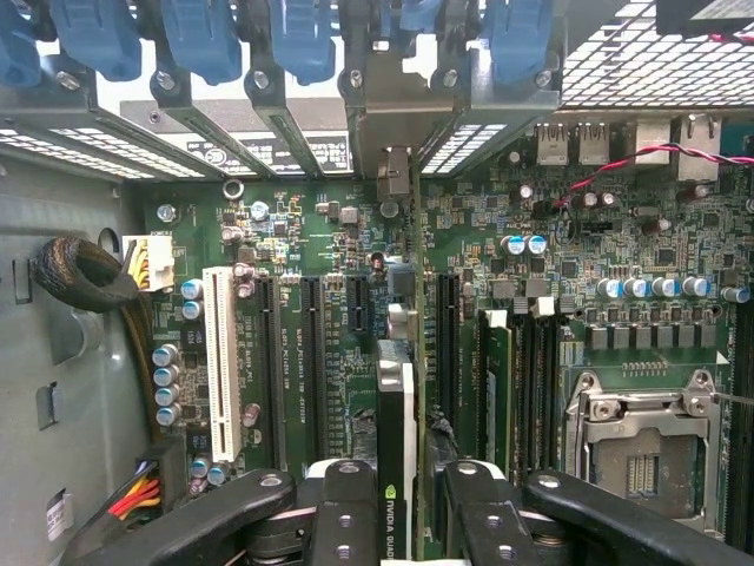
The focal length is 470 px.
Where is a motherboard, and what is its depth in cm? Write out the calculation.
Pixel: (577, 324)
Edges: (155, 300), (735, 346)
Span in pixels = sqrt((735 - 155)^2 + (346 - 300)^2) = 582 px
True span: about 27.4 cm
Depth = focal length * true span / span in pixels = 470 * 27.4 / 582 = 22.1 cm
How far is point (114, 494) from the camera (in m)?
0.179
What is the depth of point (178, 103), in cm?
10.1
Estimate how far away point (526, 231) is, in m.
0.213
